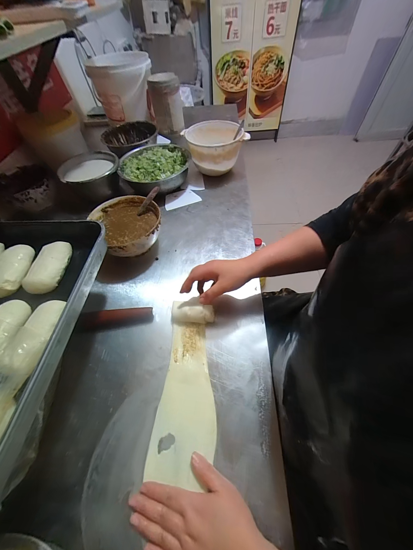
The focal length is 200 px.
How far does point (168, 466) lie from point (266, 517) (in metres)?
0.14

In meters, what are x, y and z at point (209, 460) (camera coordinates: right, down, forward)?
(0.005, 0.271, 0.293)

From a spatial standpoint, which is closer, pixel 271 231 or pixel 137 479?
pixel 137 479

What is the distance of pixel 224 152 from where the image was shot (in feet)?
2.06

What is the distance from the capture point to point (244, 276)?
1.156ft

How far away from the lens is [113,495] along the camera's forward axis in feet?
0.93

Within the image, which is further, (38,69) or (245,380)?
(38,69)

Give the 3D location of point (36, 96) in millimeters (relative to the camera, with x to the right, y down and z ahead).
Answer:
(-699, -734, 826)

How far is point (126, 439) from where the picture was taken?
317 mm

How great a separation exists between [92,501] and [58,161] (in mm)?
1034

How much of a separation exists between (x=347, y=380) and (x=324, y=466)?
88 millimetres

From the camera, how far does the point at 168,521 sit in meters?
0.25

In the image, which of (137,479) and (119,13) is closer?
(137,479)

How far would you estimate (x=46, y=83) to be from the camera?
85.6 cm

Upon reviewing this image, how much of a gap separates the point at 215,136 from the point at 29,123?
667mm

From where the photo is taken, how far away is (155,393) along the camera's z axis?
35.1cm

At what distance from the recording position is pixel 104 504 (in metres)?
0.28

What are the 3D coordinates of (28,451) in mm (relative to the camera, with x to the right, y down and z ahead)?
(-251, 250, 284)

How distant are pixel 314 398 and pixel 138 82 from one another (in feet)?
3.97

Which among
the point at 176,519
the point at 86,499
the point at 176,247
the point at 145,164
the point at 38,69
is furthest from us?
the point at 38,69

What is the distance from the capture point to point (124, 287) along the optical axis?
18.71 inches

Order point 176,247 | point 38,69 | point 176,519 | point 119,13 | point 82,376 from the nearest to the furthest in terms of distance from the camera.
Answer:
1. point 176,519
2. point 82,376
3. point 176,247
4. point 38,69
5. point 119,13

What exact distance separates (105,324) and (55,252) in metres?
0.17
